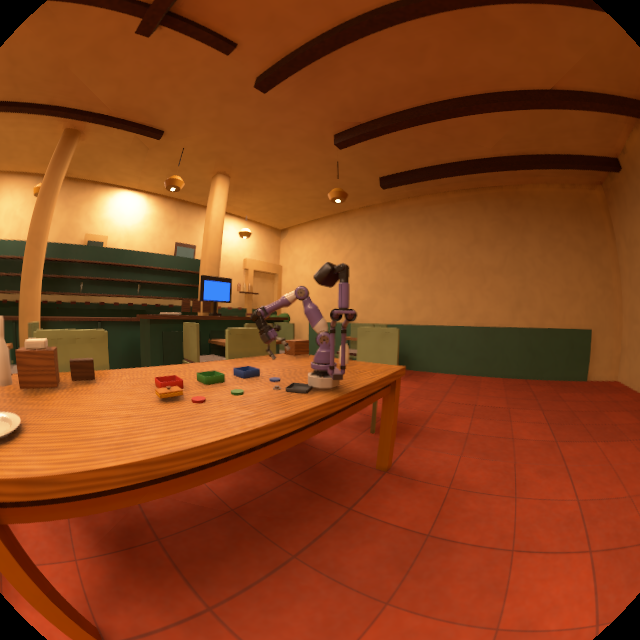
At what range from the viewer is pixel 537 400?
99.27 inches

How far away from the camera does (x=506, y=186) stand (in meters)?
3.81

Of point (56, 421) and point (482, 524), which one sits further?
point (482, 524)

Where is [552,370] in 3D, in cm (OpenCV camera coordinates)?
(442.3, 96.1, 331.4)

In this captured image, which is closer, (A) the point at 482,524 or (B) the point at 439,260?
(A) the point at 482,524

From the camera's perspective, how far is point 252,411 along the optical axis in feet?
2.61

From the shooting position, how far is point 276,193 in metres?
5.36

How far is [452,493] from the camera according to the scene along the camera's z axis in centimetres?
119.4

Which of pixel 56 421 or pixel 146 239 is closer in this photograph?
pixel 56 421

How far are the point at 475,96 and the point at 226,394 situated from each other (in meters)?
4.03

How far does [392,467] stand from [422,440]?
0.56m

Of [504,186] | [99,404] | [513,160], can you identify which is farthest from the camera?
[504,186]

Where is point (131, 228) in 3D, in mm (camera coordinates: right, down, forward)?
(-4163, -2021, 4259)

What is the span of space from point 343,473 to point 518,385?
147.39 inches

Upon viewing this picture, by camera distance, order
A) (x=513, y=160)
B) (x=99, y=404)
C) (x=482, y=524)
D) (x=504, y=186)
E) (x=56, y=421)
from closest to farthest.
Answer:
(x=56, y=421) < (x=99, y=404) < (x=482, y=524) < (x=513, y=160) < (x=504, y=186)

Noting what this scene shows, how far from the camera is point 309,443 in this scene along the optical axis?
6.702ft

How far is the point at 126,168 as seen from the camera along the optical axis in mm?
3329

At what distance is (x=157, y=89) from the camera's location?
178.1 centimetres

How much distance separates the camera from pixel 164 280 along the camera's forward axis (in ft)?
15.04

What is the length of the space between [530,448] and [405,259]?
15.216 feet

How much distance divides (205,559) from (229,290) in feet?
13.65

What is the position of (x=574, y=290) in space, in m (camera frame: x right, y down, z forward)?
(4.865, -0.564, 3.069)

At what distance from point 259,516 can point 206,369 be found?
0.92 meters
